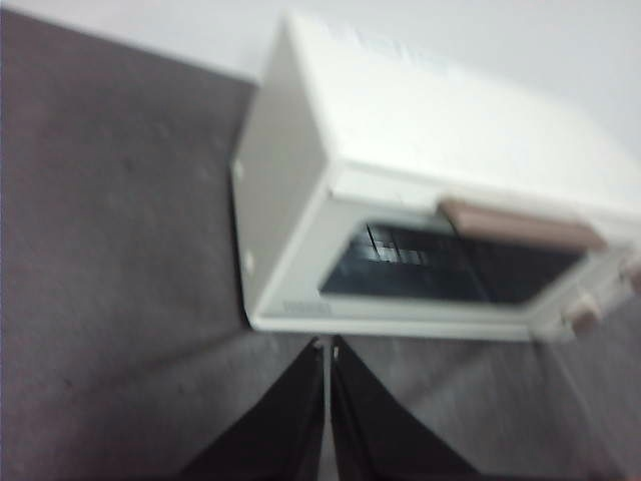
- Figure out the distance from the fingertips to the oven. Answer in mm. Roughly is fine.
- 181 mm
